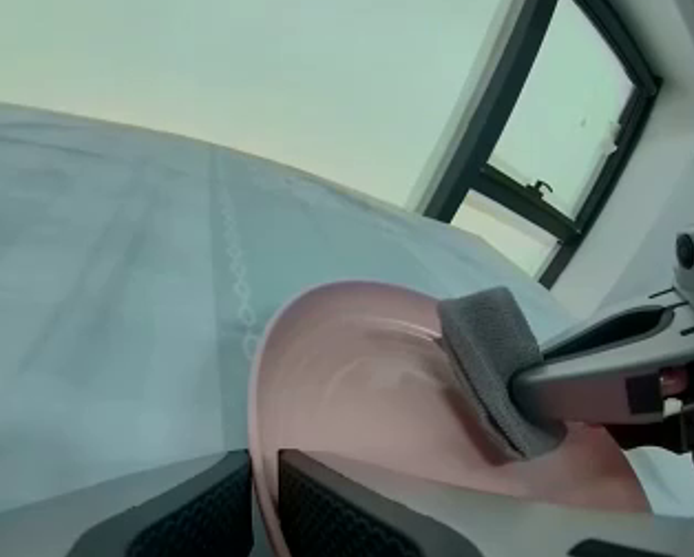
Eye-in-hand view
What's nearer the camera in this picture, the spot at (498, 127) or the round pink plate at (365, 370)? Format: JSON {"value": "round pink plate at (365, 370)"}
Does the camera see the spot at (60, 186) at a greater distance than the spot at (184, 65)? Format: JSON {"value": false}
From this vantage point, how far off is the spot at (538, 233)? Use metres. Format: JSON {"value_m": 1.490}
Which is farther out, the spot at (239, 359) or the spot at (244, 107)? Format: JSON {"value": "spot at (244, 107)"}
